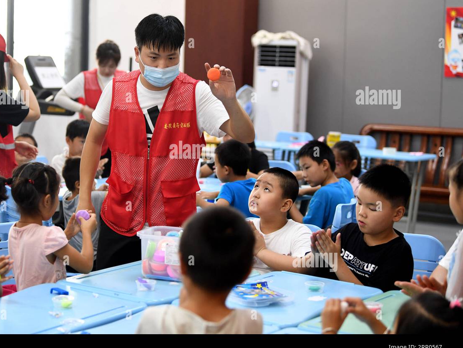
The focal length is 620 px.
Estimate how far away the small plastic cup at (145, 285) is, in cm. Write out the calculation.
Endpoints: (135, 282), (154, 286)
True size ≈ 6.5 cm
Apparent size = sqrt((154 - 135)^2 + (286 - 282)^2) = 19 px
Distance = focal length * true size / apparent size = 620 * 6.5 / 19 = 212.1 cm
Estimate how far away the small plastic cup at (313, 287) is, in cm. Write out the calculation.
Endpoints: (304, 285), (324, 286)
True size ≈ 6.6 cm
Apparent size = sqrt((324 - 304)^2 + (286 - 285)^2) = 20 px
Distance = focal length * true size / apparent size = 620 * 6.6 / 20 = 204.6 cm
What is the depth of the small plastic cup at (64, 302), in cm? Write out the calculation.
Endpoints: (52, 298), (74, 300)
True size ≈ 6.4 cm
Apparent size = sqrt((74 - 52)^2 + (300 - 298)^2) = 22 px
Distance = focal length * true size / apparent size = 620 * 6.4 / 22 = 180.4 cm
